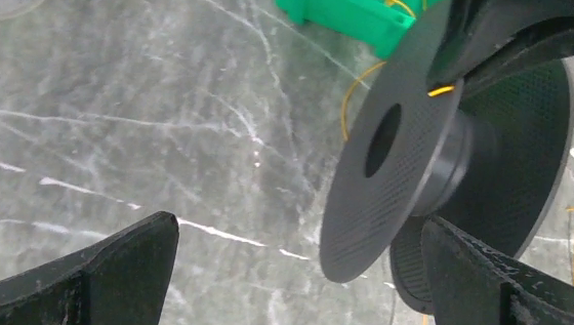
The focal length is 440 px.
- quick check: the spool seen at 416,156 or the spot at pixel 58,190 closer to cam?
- That would be the spool seen at 416,156.
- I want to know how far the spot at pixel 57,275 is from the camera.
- I'd estimate 9.3 centimetres.
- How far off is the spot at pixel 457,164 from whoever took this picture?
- I'd say 26.3 centimetres.
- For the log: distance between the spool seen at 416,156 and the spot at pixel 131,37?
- ~32.7 centimetres
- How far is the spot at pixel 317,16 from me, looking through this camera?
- Its depth is about 41.9 centimetres.
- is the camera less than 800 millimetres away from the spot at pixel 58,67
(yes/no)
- yes
